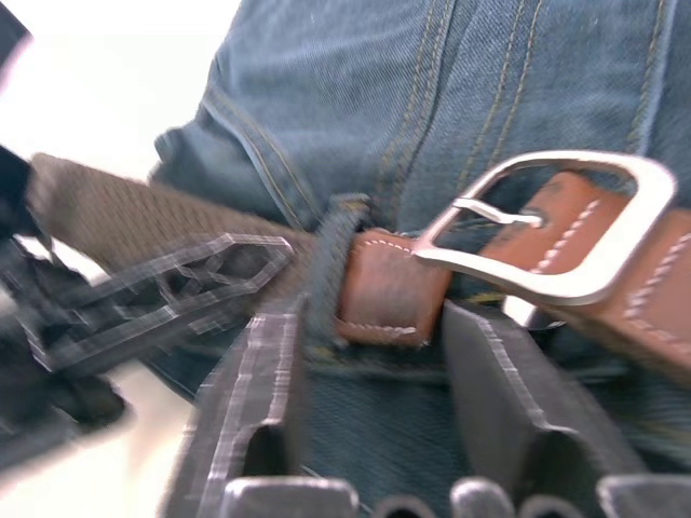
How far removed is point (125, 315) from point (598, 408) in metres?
0.113

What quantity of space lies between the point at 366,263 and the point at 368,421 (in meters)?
0.041

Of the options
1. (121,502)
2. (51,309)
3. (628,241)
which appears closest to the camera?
(628,241)

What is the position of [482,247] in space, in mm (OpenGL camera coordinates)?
(33, 2, -100)

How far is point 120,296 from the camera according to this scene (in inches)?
4.75

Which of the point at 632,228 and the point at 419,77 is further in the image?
the point at 419,77

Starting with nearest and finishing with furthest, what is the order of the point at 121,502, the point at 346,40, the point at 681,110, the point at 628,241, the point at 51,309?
the point at 628,241 → the point at 681,110 → the point at 51,309 → the point at 121,502 → the point at 346,40

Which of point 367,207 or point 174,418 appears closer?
point 367,207

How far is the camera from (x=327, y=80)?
0.180 m

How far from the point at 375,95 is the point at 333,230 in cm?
7.1

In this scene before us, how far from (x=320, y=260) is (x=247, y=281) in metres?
0.027

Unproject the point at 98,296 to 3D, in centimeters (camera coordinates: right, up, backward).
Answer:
(-7.3, -1.2, -12.4)

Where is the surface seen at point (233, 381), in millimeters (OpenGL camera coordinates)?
(-17, -19, -65)

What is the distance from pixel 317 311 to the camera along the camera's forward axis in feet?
0.359

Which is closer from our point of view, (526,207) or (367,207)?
(526,207)

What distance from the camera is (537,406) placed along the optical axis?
61 mm

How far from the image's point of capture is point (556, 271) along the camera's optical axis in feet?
0.252

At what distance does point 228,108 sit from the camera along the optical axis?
0.680 feet

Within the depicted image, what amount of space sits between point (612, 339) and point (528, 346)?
0.014 m

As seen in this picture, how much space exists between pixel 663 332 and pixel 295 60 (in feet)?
0.610

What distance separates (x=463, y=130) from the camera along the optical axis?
0.423 feet

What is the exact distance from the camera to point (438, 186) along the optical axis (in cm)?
12.3

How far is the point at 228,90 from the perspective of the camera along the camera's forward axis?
0.719 ft
